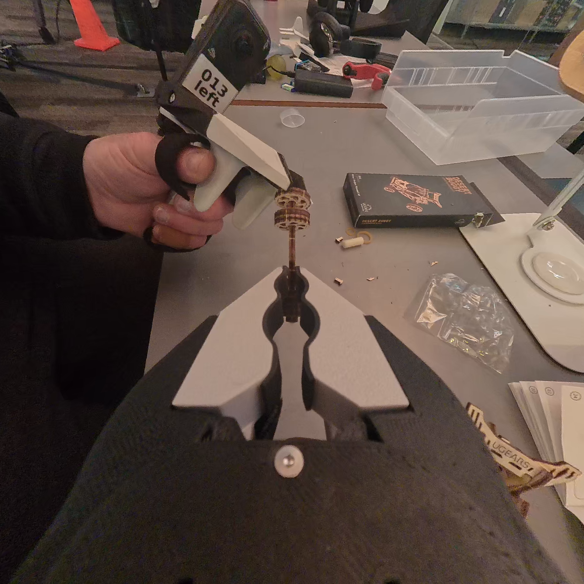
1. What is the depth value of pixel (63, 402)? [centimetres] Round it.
24 centimetres
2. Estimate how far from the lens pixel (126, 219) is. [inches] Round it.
8 inches
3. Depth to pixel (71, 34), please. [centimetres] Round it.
253 centimetres
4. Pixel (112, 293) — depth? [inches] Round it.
11 inches
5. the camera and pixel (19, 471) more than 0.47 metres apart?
no
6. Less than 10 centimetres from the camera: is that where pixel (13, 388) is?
no
